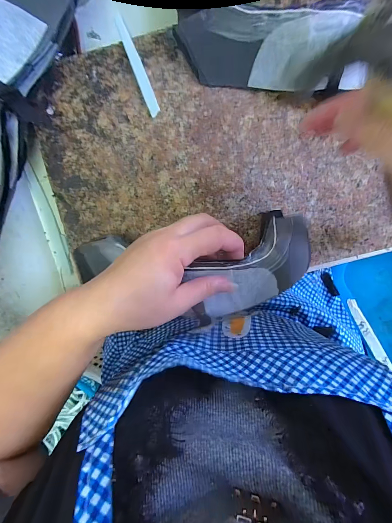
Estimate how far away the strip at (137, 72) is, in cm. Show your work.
Edge pixels: (117, 14), (156, 115)
Real span ≈ 12.1 cm
Apparent span = √((156 - 117)² + (115 - 14)²) = 108 px
Focal length ≈ 250 px
Distance from the camera = focal length · real span / apparent span = 250 · 12.1 / 108 = 28.0 cm
